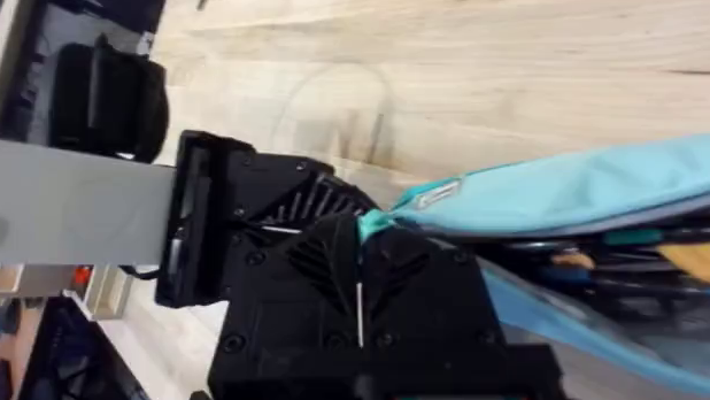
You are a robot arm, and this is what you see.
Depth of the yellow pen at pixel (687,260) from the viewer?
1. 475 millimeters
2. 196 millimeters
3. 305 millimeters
2
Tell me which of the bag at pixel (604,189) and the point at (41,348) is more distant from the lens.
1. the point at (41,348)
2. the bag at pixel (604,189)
1
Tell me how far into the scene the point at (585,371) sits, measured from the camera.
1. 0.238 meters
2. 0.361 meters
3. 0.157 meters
1
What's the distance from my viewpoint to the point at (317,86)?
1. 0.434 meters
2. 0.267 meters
1
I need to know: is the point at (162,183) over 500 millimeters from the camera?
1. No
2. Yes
1
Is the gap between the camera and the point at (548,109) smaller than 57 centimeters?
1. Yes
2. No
1
